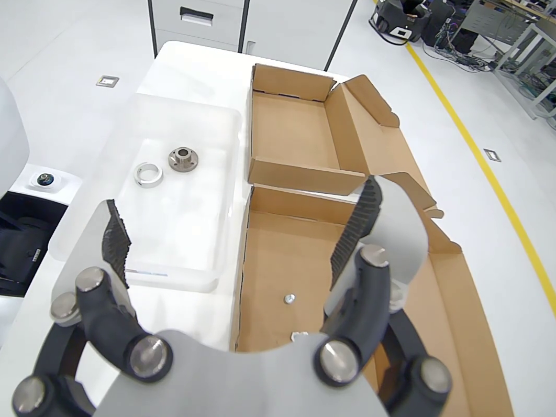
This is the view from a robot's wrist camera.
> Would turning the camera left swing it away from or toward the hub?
Toward
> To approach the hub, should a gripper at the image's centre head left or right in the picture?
Left
